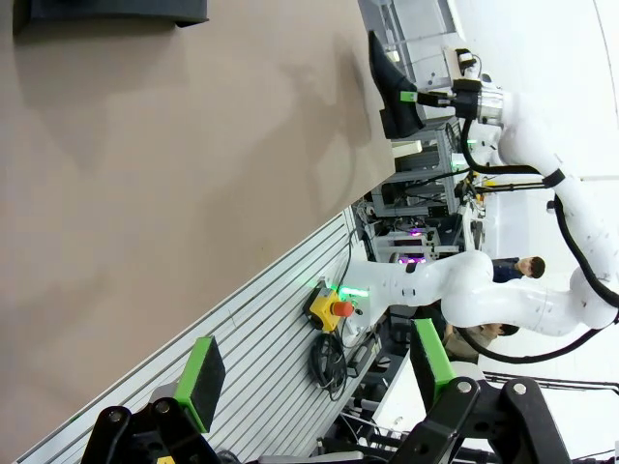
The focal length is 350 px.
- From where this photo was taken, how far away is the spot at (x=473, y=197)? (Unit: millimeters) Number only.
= 2873
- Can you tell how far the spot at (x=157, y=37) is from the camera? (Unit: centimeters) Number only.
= 35.3
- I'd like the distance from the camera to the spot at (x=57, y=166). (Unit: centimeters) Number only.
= 27.1
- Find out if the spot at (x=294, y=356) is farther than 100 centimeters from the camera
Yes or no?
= No
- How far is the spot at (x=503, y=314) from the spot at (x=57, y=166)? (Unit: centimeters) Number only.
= 82.2
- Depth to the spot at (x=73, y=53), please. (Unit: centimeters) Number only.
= 26.9
